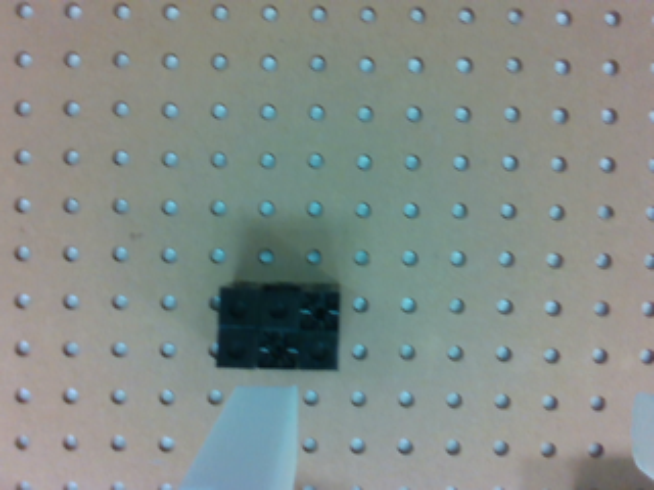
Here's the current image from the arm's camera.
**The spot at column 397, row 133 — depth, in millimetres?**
About 323 millimetres.

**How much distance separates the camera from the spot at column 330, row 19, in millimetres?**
About 322 millimetres.

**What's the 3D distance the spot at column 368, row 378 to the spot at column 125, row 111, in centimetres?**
About 18.6 centimetres.

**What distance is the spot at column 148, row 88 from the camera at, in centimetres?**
About 32.4 centimetres.

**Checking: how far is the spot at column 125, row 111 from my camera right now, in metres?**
About 0.324 metres.

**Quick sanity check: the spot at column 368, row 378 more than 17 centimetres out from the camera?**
Yes.

